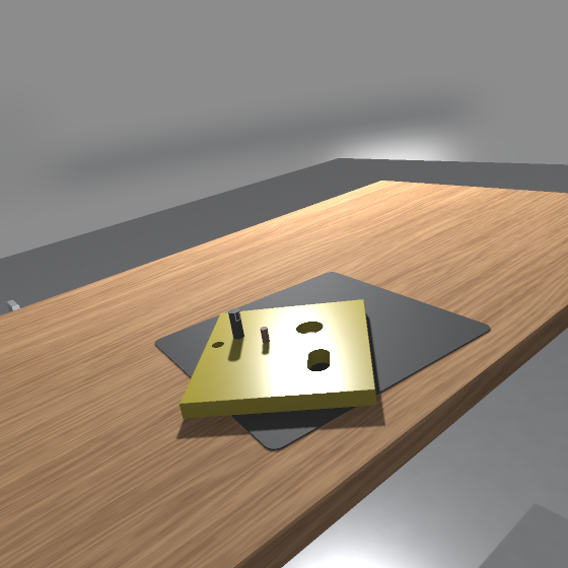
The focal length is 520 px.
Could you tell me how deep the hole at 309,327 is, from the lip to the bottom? 8 millimetres
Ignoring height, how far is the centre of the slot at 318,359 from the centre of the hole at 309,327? 70 millimetres
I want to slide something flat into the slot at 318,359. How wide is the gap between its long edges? 22 millimetres
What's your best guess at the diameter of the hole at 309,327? 29 millimetres
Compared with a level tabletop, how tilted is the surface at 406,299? 3°
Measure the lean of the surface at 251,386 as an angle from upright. 90°
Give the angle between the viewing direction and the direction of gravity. 68°
